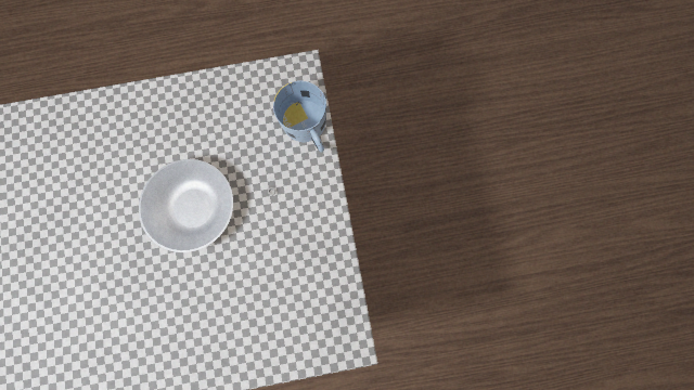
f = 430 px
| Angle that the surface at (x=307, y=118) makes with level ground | 0 deg |
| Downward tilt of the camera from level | 79 deg |
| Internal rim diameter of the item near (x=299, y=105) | 0.086 metres |
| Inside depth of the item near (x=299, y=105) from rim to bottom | 0.071 metres |
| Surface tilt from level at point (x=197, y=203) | 0 deg |
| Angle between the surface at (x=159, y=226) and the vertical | 44 deg |
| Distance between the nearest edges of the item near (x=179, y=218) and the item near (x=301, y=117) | 0.128 metres |
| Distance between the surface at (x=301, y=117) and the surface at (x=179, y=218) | 0.280 metres |
